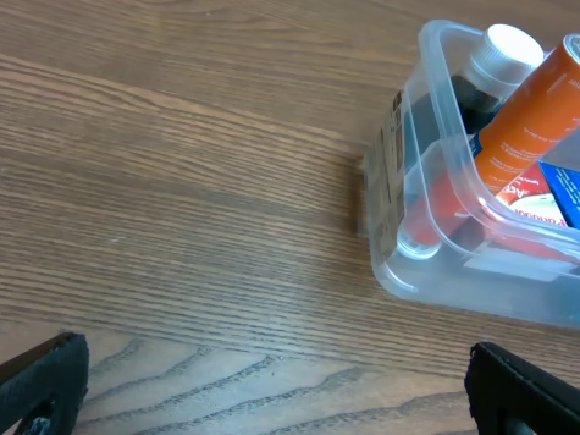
end effector lateral offset to the white cap seen at <507, 56>	Right 0.106 m.
the container seen at <474, 275> z distance from camera	0.191 m.
gripper approach offset of the white cap seen at <507, 56>	0.124 m.
the container seen at <474, 275> lateral position vs fingertips	Right 0.097 m.
wrist cam up-down from the gripper's centerline to the white cap seen at <507, 56>	Up 0.059 m.
